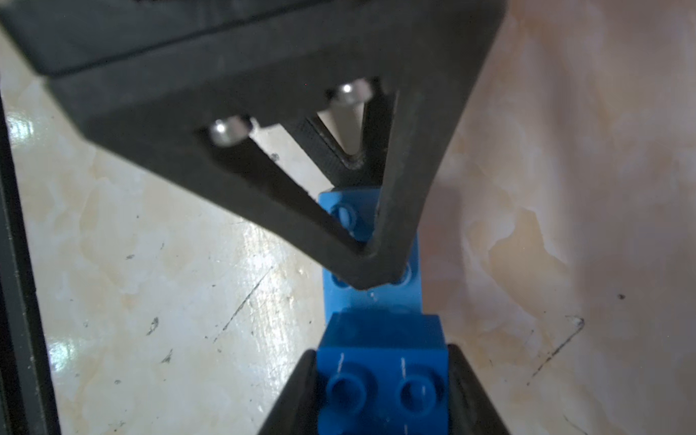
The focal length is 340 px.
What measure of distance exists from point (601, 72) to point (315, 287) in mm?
149

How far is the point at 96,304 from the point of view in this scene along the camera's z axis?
0.171m

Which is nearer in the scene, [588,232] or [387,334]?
[387,334]

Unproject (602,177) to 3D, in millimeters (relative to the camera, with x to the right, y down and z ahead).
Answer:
(108, -16, 133)

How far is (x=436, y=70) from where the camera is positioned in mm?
55

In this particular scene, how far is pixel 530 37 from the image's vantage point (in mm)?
130

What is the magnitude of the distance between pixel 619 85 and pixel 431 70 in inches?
4.99

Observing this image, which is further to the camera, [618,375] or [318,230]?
[618,375]

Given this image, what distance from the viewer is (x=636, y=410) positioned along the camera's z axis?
142mm

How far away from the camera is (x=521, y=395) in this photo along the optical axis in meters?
0.148

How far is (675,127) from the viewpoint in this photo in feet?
0.413

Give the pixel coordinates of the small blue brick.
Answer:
(383,412)

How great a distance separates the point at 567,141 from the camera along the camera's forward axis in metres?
0.133

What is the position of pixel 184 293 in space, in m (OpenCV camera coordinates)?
(-0.071, 0.030, 0.164)

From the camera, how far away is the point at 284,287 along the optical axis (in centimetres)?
15.7

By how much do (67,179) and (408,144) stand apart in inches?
6.64

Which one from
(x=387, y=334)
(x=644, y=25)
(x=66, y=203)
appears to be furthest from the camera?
(x=66, y=203)

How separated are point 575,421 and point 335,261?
0.441ft
